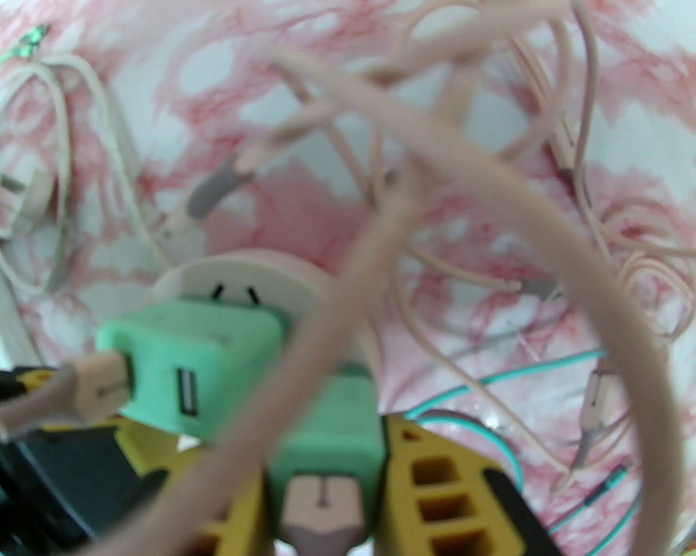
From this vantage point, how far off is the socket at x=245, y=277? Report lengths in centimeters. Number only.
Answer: 11.2
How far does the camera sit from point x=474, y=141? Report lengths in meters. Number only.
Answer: 0.122
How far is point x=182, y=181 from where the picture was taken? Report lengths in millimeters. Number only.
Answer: 145
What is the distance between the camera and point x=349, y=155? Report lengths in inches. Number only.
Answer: 5.3
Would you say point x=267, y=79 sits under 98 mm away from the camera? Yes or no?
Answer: No
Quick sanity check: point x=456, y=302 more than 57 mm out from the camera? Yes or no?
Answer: Yes
